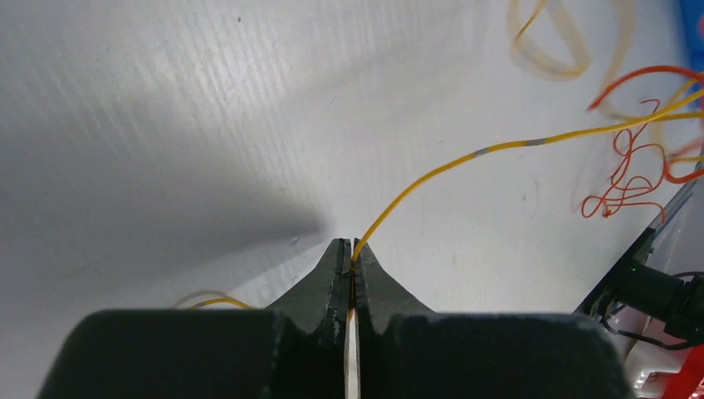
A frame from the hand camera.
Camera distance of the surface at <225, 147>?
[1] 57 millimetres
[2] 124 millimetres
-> [2]
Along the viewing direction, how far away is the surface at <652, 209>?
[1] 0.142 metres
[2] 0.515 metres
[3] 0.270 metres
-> [2]
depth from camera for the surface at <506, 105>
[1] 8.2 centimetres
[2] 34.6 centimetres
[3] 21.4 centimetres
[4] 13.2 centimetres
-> [3]
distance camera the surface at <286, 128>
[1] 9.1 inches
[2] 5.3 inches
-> [2]
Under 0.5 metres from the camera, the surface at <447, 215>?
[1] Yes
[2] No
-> [1]
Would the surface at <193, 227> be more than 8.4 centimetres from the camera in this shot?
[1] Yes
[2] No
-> [1]
